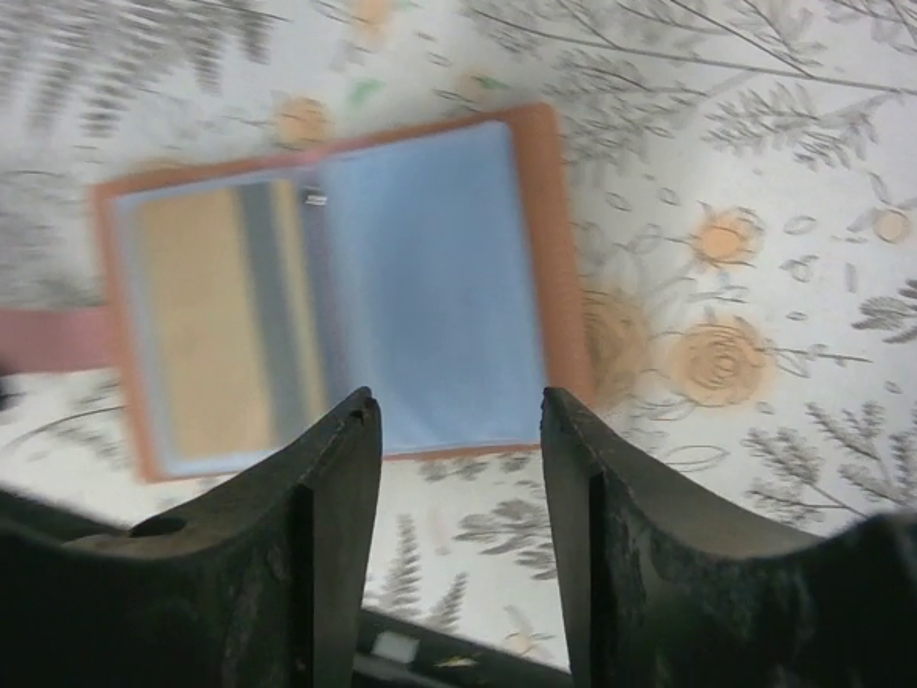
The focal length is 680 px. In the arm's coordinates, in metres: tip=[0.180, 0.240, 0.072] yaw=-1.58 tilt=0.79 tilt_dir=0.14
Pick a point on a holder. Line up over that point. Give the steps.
Holder: at (325, 291)
Where the gripper would land: (491, 361)
Offset right in the picture ≈ -0.053 m
Offset up in the picture ≈ 0.022 m
Picture right, in the arm's axes = (cos(yaw), sin(yaw)) = (cos(-1.58), sin(-1.58)) = (-0.009, -1.000)
Picture up, in the arm's axes = (-sin(yaw), cos(yaw)) = (1.000, -0.009)
Move = offset right · picture right + offset up · picture up = -0.053 · (-0.009, -1.000) + 0.022 · (1.000, -0.009) = (0.022, 0.053) m
Goal = tip + move = (0.180, 0.240) + (0.022, 0.053) = (0.202, 0.293) m
Distance to move = √(0.022² + 0.053²) = 0.057 m
Lined up already (within 0.02 m)? 0.057 ≥ 0.02, so no
